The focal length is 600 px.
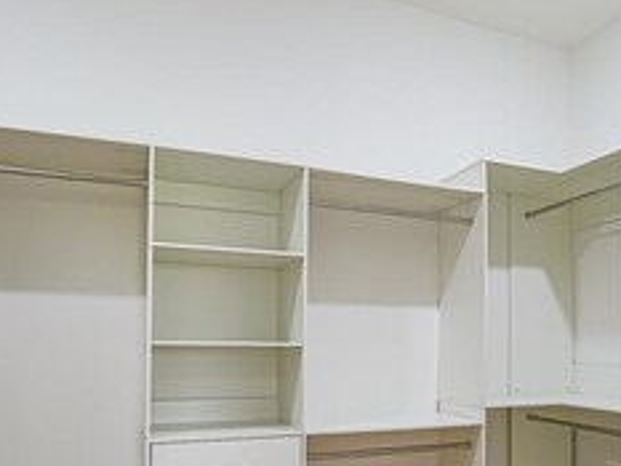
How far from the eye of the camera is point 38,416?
243cm

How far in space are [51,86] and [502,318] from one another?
2.16 metres

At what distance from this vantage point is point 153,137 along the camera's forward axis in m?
2.72

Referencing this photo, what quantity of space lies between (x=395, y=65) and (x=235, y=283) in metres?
1.34

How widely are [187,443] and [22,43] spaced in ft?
5.40

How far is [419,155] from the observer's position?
305 centimetres

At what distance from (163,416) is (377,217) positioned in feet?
4.25

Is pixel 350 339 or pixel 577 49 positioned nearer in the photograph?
pixel 350 339

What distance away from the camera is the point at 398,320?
9.29 feet

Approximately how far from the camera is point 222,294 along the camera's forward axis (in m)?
2.63

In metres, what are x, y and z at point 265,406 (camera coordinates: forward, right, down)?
(2.59, -0.17, 0.77)

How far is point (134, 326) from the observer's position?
256 centimetres

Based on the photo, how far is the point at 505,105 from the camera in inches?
128

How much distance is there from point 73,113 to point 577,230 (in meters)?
2.36

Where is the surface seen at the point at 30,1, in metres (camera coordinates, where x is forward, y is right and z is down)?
(2.72, -1.00, -0.82)

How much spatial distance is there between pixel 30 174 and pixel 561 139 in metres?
2.59

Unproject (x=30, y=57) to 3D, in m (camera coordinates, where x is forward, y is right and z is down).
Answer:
(2.68, -1.00, -0.61)

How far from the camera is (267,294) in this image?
2.67 metres

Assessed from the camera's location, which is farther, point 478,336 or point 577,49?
point 577,49

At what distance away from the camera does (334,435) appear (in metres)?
2.42

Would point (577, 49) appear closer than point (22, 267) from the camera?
No
